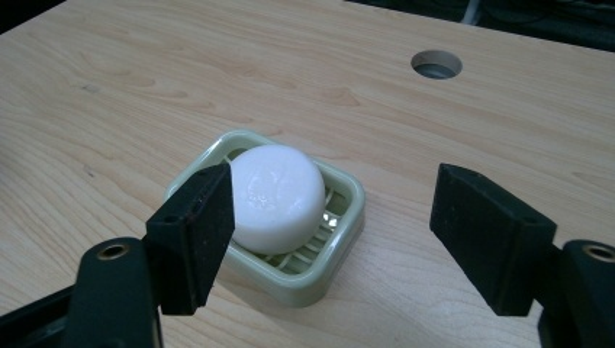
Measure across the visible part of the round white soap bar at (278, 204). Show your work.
Real span ≈ 6.6 cm
Edge pixels: (276, 145), (280, 252)
Span in pixels = sqrt((280 - 276)^2 + (252 - 145)^2) = 107 px
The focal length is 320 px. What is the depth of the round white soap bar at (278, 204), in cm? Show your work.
Depth = focal length * real span / span in pixels = 320 * 6.6 / 107 = 19.7 cm
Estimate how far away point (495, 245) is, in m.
0.074
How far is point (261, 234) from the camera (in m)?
0.171
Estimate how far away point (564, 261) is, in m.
0.064
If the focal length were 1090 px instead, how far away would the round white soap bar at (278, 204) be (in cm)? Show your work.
Depth = focal length * real span / span in pixels = 1090 * 6.6 / 107 = 67.2 cm
